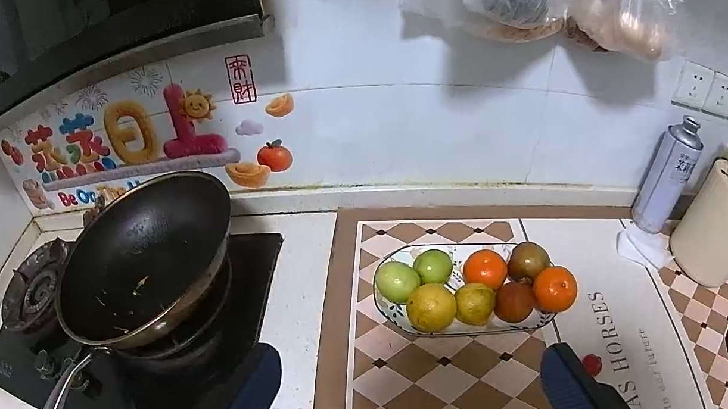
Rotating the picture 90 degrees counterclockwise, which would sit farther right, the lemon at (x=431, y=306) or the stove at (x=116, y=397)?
the stove

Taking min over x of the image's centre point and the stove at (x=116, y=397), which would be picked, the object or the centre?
the object

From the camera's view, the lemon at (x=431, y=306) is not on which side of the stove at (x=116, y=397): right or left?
left

